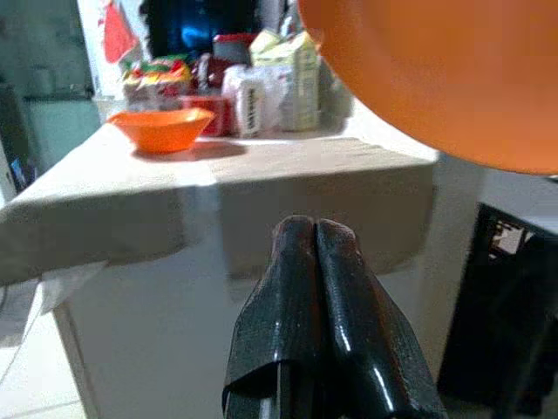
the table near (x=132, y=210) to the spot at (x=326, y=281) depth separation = 308 millimetres
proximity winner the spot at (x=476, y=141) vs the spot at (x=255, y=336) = the spot at (x=255, y=336)
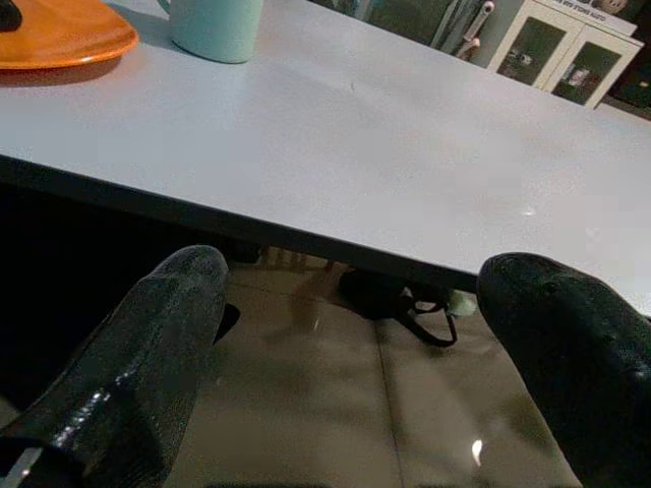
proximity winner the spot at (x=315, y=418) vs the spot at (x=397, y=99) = the spot at (x=397, y=99)
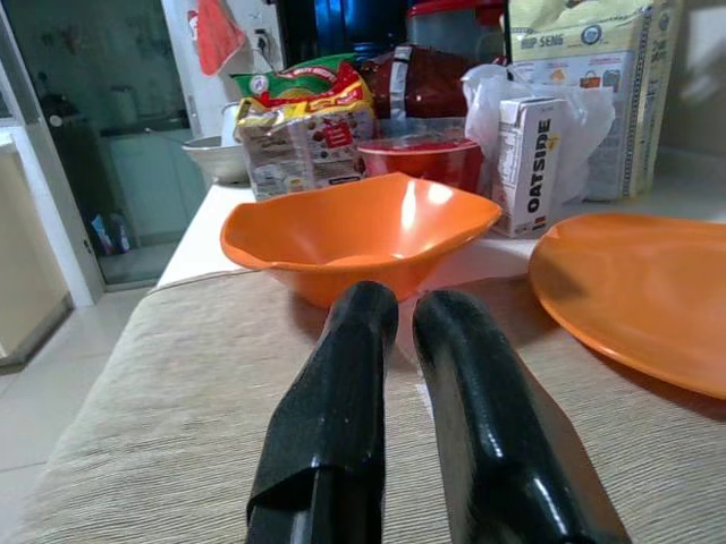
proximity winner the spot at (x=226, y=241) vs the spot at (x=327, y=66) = the spot at (x=226, y=241)
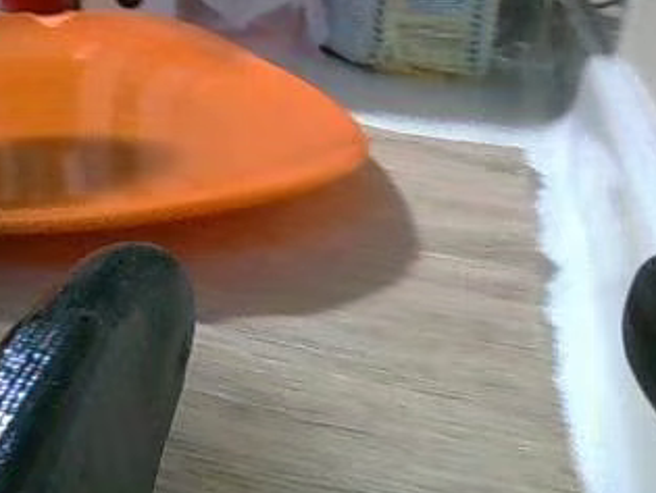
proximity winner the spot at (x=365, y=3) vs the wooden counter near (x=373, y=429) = the wooden counter near (x=373, y=429)
